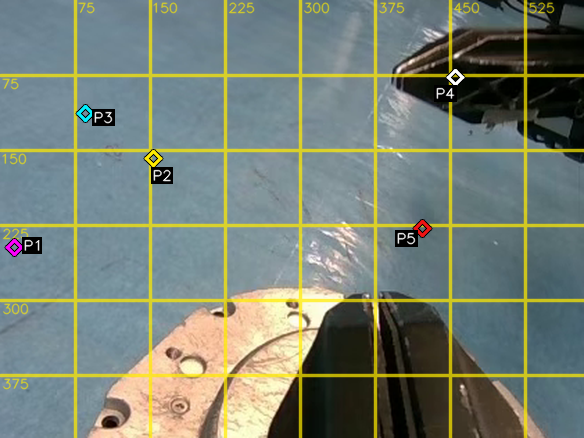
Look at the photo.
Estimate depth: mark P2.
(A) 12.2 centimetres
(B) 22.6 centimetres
(B)
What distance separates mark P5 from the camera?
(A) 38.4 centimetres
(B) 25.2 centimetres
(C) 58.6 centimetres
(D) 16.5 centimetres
(B)
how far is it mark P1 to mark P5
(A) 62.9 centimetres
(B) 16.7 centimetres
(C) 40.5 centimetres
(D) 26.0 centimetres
(B)
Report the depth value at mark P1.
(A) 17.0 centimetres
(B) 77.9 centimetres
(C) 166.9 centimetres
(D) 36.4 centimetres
(A)
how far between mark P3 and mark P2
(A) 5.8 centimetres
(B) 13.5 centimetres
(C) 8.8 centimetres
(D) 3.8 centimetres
(D)
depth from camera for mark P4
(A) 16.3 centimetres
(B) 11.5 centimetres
(A)
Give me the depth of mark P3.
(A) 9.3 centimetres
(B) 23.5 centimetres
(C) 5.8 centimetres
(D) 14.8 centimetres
(B)
